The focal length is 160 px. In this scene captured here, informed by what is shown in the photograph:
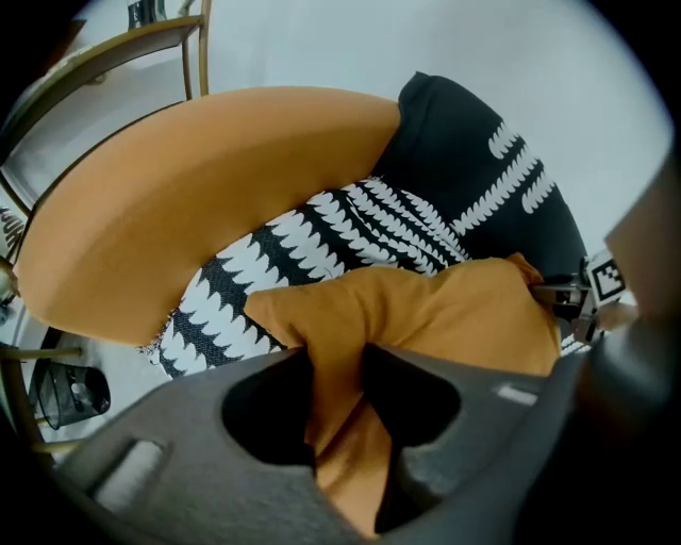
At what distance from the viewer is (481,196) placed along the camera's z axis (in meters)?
0.261

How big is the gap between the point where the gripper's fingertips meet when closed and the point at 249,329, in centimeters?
11.0

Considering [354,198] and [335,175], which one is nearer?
[335,175]

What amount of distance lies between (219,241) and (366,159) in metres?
0.271

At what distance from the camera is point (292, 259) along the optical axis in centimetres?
18.4

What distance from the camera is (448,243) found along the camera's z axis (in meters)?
0.342

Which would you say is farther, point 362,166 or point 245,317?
point 362,166

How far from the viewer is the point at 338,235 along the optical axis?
0.203 meters

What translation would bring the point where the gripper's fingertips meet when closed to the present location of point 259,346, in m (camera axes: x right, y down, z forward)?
(-0.094, 0.026, 0.036)

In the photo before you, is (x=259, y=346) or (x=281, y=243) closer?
(x=259, y=346)

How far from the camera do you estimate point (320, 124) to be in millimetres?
131

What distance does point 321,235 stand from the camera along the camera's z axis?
195 millimetres

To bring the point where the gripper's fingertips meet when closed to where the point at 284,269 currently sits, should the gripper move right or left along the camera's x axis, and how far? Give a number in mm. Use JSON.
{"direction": "left", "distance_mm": 74}

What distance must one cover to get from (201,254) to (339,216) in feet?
0.575

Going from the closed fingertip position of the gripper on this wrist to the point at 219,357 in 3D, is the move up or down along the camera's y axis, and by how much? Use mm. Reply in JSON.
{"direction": "down", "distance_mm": 37}

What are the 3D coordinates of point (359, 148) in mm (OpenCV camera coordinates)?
(26, -189, 216)

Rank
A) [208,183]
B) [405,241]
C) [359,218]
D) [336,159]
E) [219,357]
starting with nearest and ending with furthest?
[208,183]
[219,357]
[336,159]
[359,218]
[405,241]

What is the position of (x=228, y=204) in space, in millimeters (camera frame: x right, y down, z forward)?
(-101, -57, 120)

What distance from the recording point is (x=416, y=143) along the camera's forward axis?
269 mm

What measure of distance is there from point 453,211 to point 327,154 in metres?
0.310

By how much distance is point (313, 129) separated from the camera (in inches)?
5.11

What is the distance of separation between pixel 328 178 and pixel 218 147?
0.164 metres

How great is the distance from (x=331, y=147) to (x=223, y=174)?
0.132 metres

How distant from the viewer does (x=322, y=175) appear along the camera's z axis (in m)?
0.203

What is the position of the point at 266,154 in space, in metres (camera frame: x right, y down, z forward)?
(-0.065, -0.100, 0.115)

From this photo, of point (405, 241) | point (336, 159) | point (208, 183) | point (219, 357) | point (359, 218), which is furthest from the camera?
point (405, 241)

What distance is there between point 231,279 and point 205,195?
0.085m
